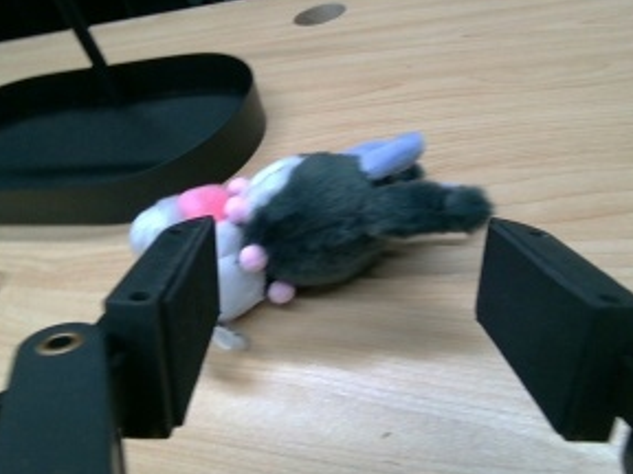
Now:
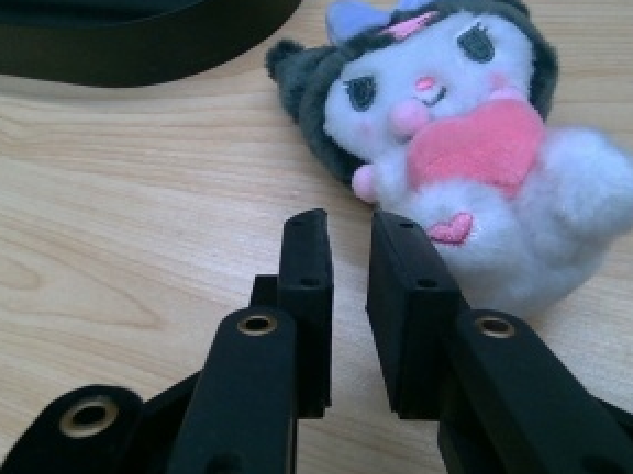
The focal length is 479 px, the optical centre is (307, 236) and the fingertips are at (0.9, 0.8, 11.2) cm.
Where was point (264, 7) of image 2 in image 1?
[230, 152]
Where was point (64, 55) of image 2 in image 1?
[83, 205]
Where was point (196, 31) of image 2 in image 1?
[182, 176]
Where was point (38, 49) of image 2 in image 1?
[63, 203]
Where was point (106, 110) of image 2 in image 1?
[116, 242]
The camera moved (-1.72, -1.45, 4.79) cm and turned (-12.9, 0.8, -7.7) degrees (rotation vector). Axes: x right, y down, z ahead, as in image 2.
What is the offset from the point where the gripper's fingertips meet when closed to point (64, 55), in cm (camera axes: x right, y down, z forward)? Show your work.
In image 1: (83, 205)
Lens distortion: small
Without the rotation = (83, 205) rotated by (12.9, -0.8, 7.7) degrees = (78, 60)
Shift in x = 78 - 64 = 14 px
Pixels from centre = 78 - 307 = -229 px
Depth = (focal length * move right - pixels from centre * move ahead) / shift = (479 * (-1.72) - (-229) * 4.79) / 14 = (-823.88 - (-1096.91)) / 14 = 273.03 / 14 = 19.5 cm
Right of the camera = (x - centre x) * depth / focal length = (64 - 307) * 19.5 / 479 = -9.9 cm
Down from the camera = (y - centre y) * depth / focal length = (55 - 236) * 19.5 / 479 = -7.4 cm
Offset = (right, down, depth) - fingertips = (-9.9, -7.4, 19.5) - (0.9, 0.8, 11.2) = (-10.8, -8.2, 8.3) cm
If I closed now, would that point be between the fingertips? no
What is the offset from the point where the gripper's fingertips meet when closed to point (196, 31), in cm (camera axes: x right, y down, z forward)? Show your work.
In image 1: (182, 176)
Lens distortion: small
Without the rotation = (182, 176) rotated by (12.9, -0.8, 7.7) degrees = (184, 43)
Shift in x = 184 - 196 = -12 px
Pixels from centre = 184 - 307 = -123 px
Depth = (focal length * move right - pixels from centre * move ahead) / shift = (479 * (-1.72) - (-123) * 4.79) / (-12) = (-823.88 - (-589.17)) / (-12) = -234.71 / (-12) = 19.6 cm
Right of the camera = (x - centre x) * depth / focal length = (196 - 307) * 19.6 / 479 = -4.5 cm
Down from the camera = (y - centre y) * depth / focal length = (31 - 236) * 19.6 / 479 = -8.4 cm
Offset = (right, down, depth) - fingertips = (-4.5, -8.4, 19.6) - (0.9, 0.8, 11.2) = (-5.4, -9.2, 8.4) cm
If I closed now, would that point be between the fingertips? no
